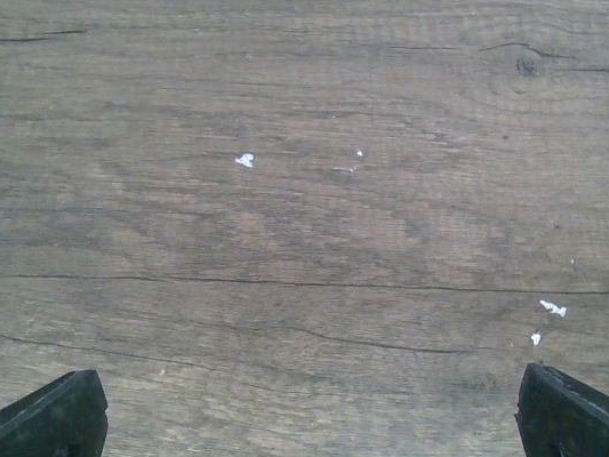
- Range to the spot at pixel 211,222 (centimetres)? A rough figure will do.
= 24
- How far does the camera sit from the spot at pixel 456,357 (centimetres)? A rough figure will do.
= 23
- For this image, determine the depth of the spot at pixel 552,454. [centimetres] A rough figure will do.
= 8
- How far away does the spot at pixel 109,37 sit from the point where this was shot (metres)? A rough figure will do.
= 0.26
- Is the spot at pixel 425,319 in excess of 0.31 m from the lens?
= No
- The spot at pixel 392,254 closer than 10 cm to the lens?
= No
